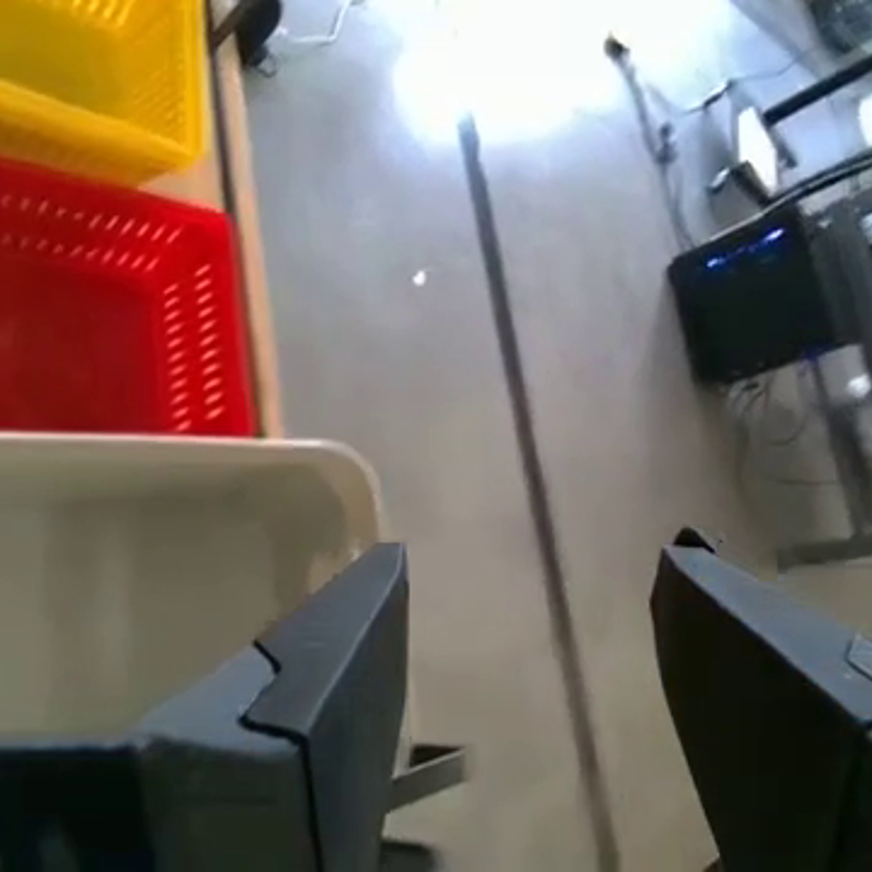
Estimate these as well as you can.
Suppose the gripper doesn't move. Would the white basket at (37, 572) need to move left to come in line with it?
No
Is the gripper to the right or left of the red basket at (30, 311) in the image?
right
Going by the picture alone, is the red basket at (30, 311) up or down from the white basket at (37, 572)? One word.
up
